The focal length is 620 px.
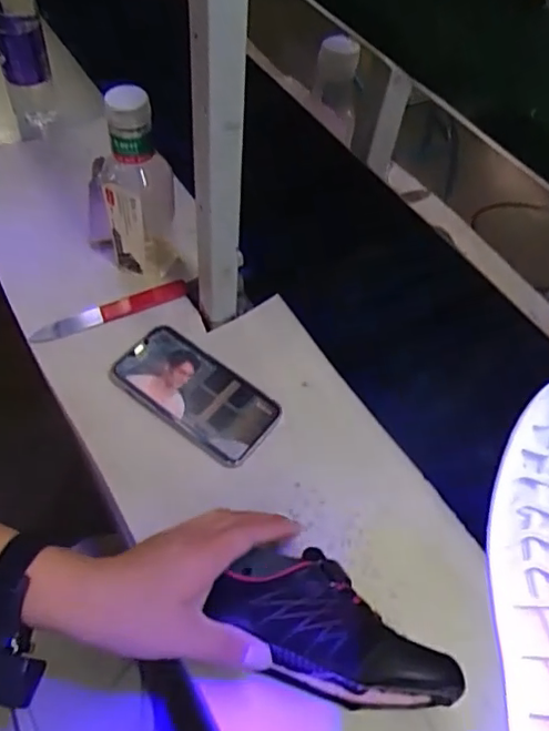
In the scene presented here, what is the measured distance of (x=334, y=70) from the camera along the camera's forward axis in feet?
2.124

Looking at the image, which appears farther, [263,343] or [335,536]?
[263,343]

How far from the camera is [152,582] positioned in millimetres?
419

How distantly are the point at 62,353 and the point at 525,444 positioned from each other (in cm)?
48.3

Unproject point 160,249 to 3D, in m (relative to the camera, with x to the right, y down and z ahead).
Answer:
(-0.134, -0.137, 0.721)

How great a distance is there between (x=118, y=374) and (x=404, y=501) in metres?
0.295

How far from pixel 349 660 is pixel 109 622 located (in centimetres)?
16.0

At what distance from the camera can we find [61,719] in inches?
22.16

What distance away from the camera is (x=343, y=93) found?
0.665 meters

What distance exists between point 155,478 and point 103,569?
0.462 feet

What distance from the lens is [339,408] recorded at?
618mm

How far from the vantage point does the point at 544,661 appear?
0.239 metres

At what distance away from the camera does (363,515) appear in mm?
557

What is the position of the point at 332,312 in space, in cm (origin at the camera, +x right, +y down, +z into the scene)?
(7.8, -7.3, 84.1)

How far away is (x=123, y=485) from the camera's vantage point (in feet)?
1.861

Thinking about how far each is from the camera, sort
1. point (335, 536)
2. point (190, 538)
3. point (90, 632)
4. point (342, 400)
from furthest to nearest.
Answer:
point (342, 400), point (335, 536), point (190, 538), point (90, 632)

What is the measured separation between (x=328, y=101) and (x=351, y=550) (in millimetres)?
475

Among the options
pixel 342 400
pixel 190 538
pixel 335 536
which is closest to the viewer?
pixel 190 538

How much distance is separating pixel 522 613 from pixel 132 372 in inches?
17.26

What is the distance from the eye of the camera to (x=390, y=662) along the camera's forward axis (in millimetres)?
423

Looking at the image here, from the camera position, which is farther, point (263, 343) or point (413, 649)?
point (263, 343)

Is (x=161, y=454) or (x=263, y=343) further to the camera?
(x=263, y=343)

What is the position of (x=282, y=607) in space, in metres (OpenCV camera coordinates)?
(0.005, 0.170, 0.447)
